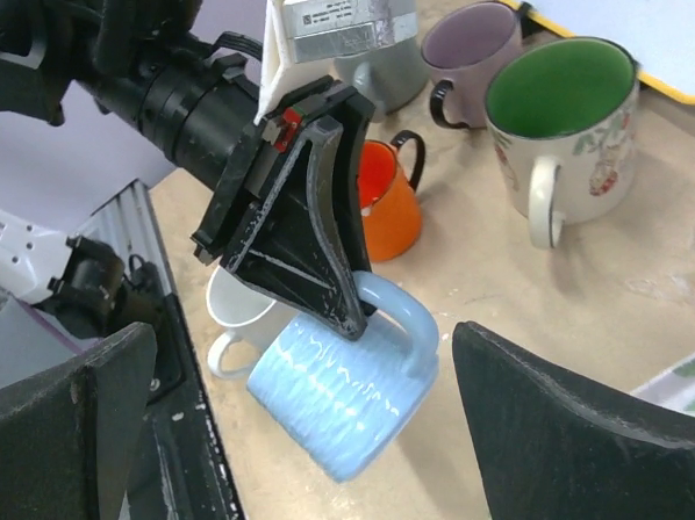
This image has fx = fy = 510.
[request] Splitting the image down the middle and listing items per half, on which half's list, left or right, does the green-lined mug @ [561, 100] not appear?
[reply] Left.
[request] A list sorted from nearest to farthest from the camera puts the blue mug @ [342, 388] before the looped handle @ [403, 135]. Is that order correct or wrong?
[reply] Correct.
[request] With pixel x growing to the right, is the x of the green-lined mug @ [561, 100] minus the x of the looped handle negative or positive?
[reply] Positive.
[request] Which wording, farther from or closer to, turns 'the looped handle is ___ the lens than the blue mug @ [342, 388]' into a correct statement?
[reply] Farther from.
